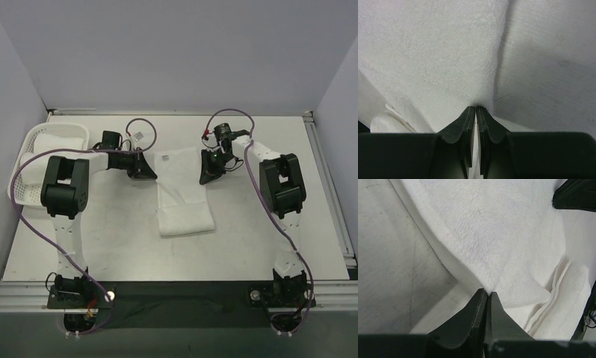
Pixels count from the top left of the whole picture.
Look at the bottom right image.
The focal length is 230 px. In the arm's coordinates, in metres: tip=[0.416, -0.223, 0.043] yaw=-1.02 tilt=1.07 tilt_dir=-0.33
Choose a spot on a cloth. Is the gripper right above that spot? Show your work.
Cloth: at (484, 203)
Going straight down, the gripper lands at: (461, 288)
Offset right in the picture: about 0.023 m
Offset up in the picture: about 0.059 m
Picture right, in the arm's axes = (cos(yaw), sin(yaw)) = (cos(-1.02), sin(-1.02)) = (0.523, -0.852)
Picture up, in the arm's axes = (-sin(yaw), cos(yaw)) = (0.852, 0.523)
Move = offset right * picture right + offset up * picture up = 0.023 * (0.523, -0.852) + 0.059 * (0.852, 0.523) = (0.062, 0.011) m
Target = tip + move = (0.416, -0.223) + (0.062, 0.011) = (0.478, -0.212) m
Length of the move = sqrt(0.062^2 + 0.011^2) = 0.063 m
Lined up (within 0.02 m)? 0.063 >= 0.02, so no
